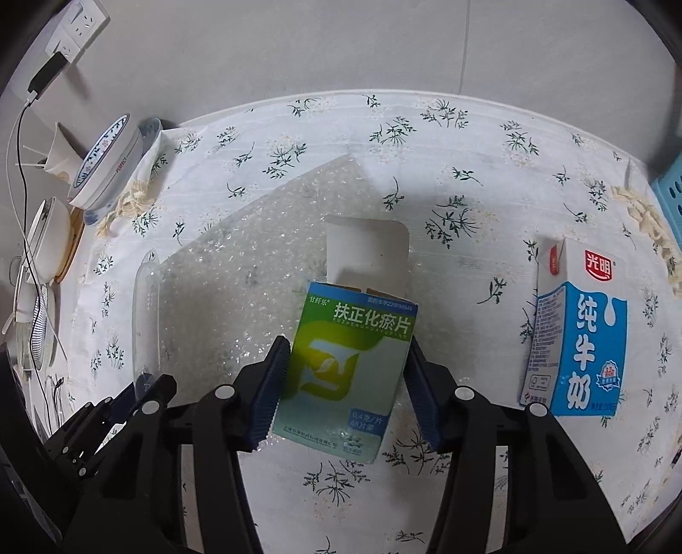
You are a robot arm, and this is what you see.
Compute the depth of the green medicine box at pixel (348, 362) in camera coordinates.
Answer:
Around 102 mm.
Seen from the camera, which is farther off, the spot at pixel (139, 246) or the spot at pixel (562, 304)?
Answer:
The spot at pixel (139, 246).
Checking: how far is the green medicine box at pixel (348, 362) from the spot at pixel (368, 436)?
Answer:
Around 33 mm.
